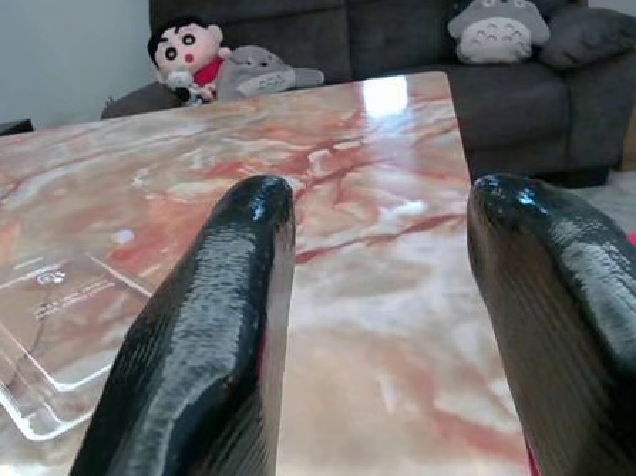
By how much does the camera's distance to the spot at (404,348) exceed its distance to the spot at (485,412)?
About 45 mm.
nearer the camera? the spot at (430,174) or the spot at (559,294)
Going with the spot at (559,294).
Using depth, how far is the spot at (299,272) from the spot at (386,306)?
It comes to 72 mm.
